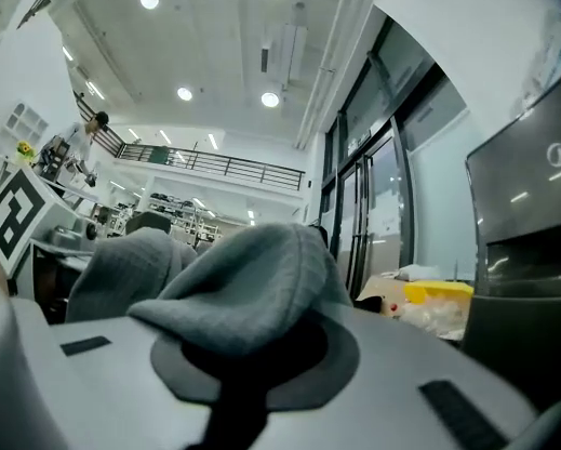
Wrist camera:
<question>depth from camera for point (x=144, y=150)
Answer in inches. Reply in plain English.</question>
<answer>The z-distance from the camera to point (x=144, y=150) is 183.3in.</answer>
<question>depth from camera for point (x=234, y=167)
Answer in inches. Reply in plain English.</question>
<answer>The z-distance from the camera to point (x=234, y=167) is 203.7in.</answer>
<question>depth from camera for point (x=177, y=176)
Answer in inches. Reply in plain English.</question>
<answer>The z-distance from the camera to point (x=177, y=176) is 182.4in.</answer>
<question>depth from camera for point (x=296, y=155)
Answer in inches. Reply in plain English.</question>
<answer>The z-distance from the camera to point (x=296, y=155) is 223.2in.</answer>
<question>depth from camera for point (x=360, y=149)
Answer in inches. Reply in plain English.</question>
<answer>The z-distance from the camera to point (x=360, y=149) is 94.2in.</answer>
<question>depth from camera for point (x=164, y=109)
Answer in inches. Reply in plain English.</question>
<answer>The z-distance from the camera to point (x=164, y=109) is 169.5in.</answer>
